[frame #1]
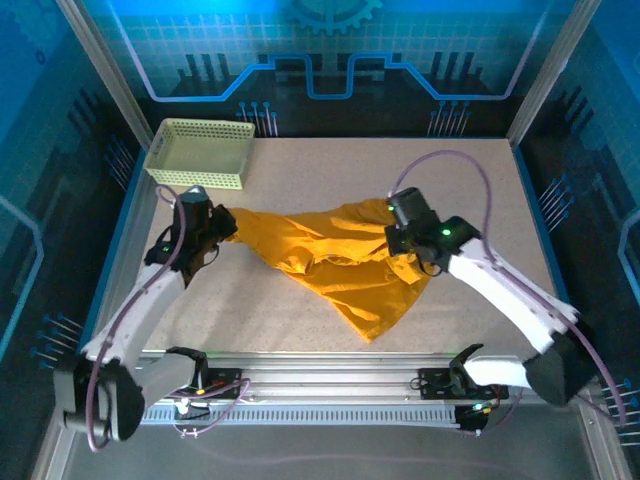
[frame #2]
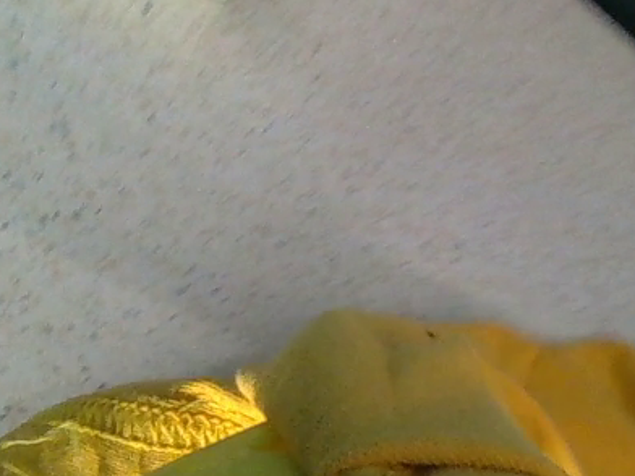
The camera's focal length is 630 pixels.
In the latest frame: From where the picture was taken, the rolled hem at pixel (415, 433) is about 0.074 m away.
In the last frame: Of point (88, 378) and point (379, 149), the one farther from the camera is point (379, 149).
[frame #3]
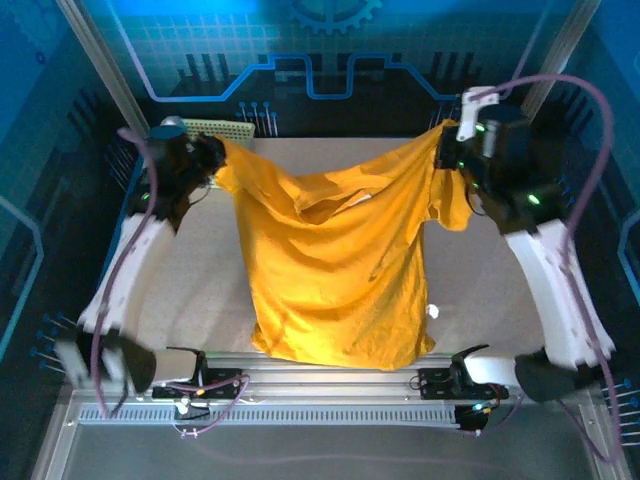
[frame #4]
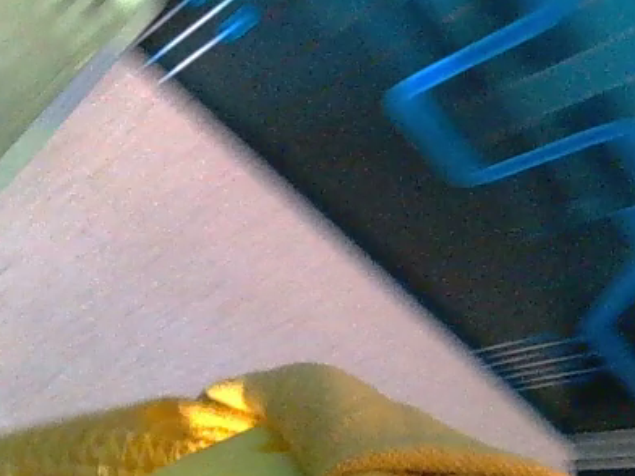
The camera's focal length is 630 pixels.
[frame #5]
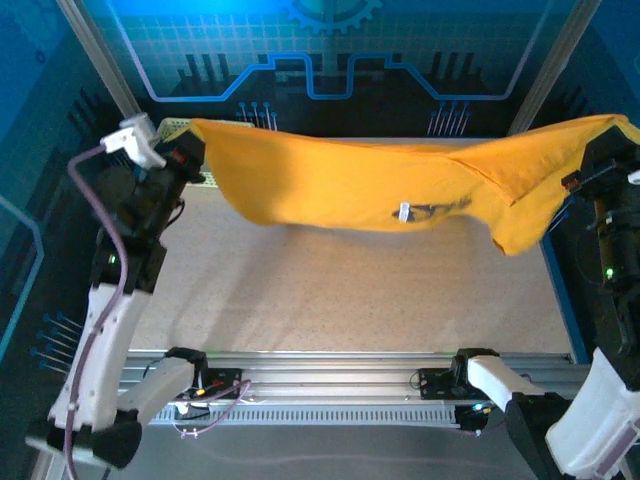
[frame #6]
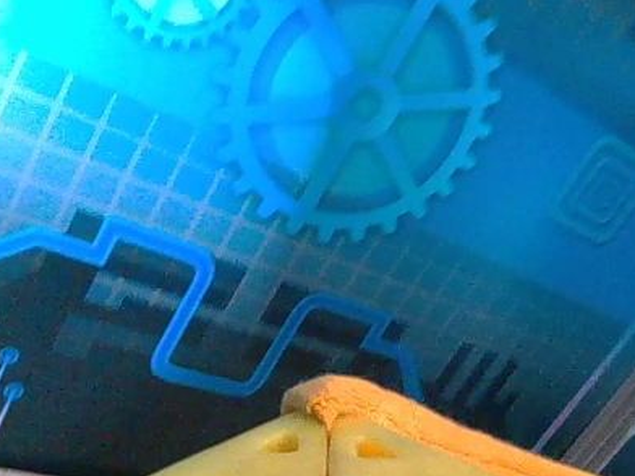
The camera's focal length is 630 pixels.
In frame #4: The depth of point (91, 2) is 0.424 m.
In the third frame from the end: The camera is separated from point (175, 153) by 0.506 m.
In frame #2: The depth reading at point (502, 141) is 0.407 m.
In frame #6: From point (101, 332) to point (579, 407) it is 0.673 m.
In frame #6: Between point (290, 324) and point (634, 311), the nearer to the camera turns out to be point (290, 324).
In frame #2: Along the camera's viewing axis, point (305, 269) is 0.308 m out.
